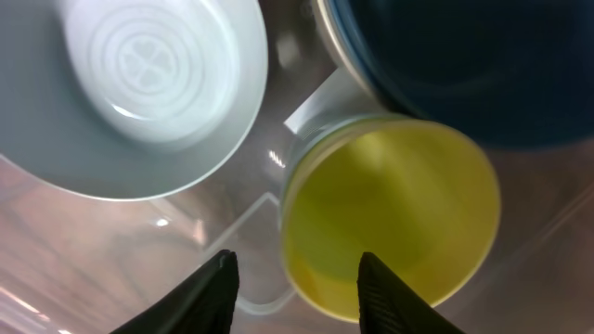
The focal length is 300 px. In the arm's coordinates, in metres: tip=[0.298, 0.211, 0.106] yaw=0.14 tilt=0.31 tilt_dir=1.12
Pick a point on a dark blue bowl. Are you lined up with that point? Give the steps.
Dark blue bowl: pixel (481, 63)
Spot straight below the gripper: (264, 187)
Offset right in the picture ≈ 0.134 m
Offset up in the picture ≈ 0.083 m
Picture right, in the arm's axes = (cos(yaw), sin(yaw)) = (cos(0.14), sin(0.14)) = (0.990, 0.140)
Picture up, in the arm's axes = (-sin(yaw), cos(yaw)) = (-0.140, 0.990)
Move = offset right · picture right + offset up · picture up = 0.134 · (0.990, 0.140) + 0.083 · (-0.140, 0.990) = (0.121, 0.101) m
New position = tip + move = (0.298, 0.211) + (0.121, 0.101) = (0.419, 0.312) m
Length of the move = √(0.121² + 0.101²) = 0.158 m
Lined up (within 0.02 m)? 0.158 ≥ 0.02, so no
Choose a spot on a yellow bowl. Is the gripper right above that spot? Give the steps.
Yellow bowl: pixel (374, 188)
Spot straight below the gripper: (264, 187)
Offset right in the picture ≈ 0.071 m
Offset up in the picture ≈ 0.001 m
Picture right, in the arm's axes = (cos(yaw), sin(yaw)) = (cos(0.14), sin(0.14)) = (0.990, 0.140)
Picture up, in the arm's axes = (-sin(yaw), cos(yaw)) = (-0.140, 0.990)
Move = offset right · picture right + offset up · picture up = 0.071 · (0.990, 0.140) + 0.001 · (-0.140, 0.990) = (0.070, 0.011) m
New position = tip + move = (0.298, 0.211) + (0.070, 0.011) = (0.368, 0.222) m
Length of the move = √(0.070² + 0.011²) = 0.071 m
Lined up (within 0.02 m)? 0.071 ≥ 0.02, so no
